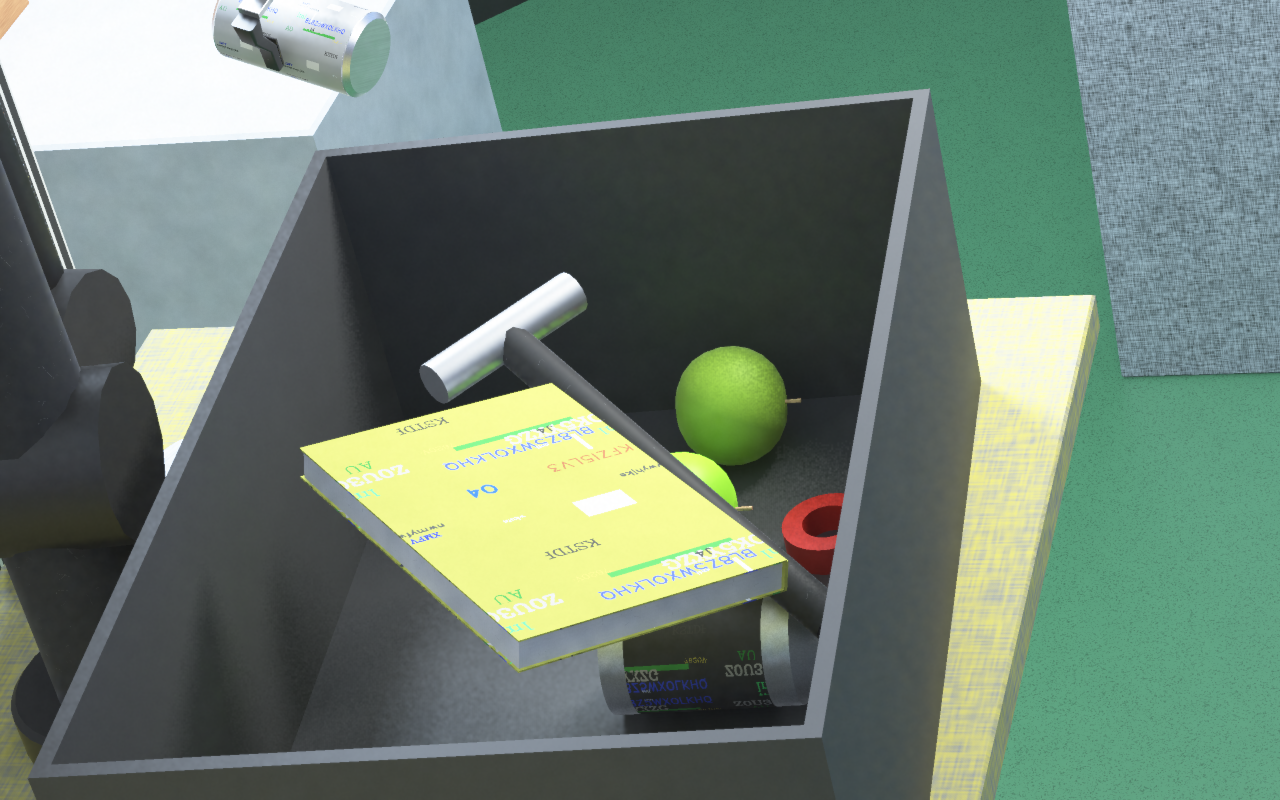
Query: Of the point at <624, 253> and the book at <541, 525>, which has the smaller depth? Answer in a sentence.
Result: In the comparison between the point at <624, 253> and the book at <541, 525>, the closer to the camera is the book at <541, 525>.
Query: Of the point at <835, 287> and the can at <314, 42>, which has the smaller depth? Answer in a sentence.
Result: In the comparison between the point at <835, 287> and the can at <314, 42>, the closer to the camera is the point at <835, 287>.
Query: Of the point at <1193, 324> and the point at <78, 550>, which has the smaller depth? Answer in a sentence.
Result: In the comparison between the point at <1193, 324> and the point at <78, 550>, the closer to the camera is the point at <78, 550>.
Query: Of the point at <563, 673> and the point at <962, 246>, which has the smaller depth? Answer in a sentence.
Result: In the comparison between the point at <563, 673> and the point at <962, 246>, the closer to the camera is the point at <563, 673>.
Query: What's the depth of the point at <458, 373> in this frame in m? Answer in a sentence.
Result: The depth of the point at <458, 373> is 1.89 meters.
